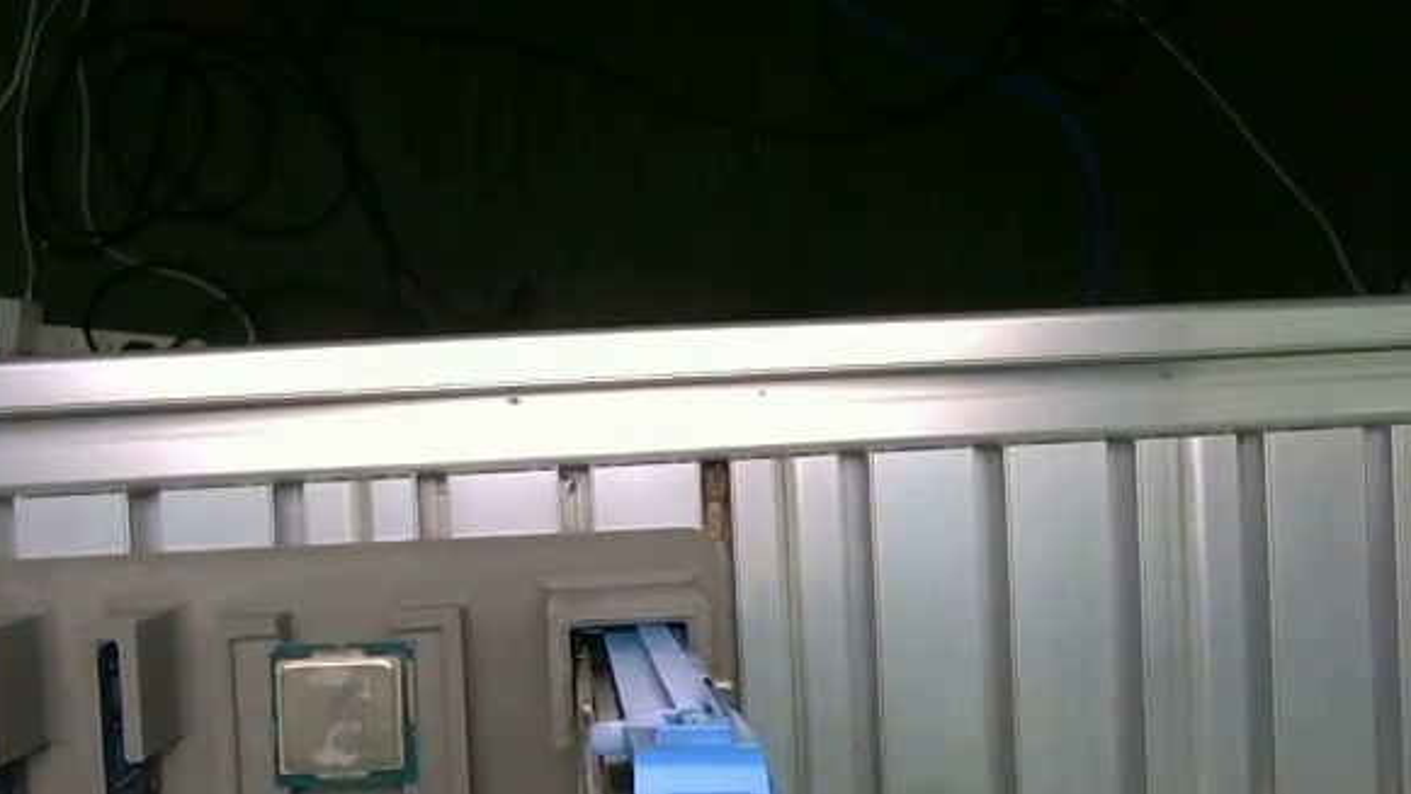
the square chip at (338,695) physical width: 3.5 centimeters
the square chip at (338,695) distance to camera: 24.7 centimeters
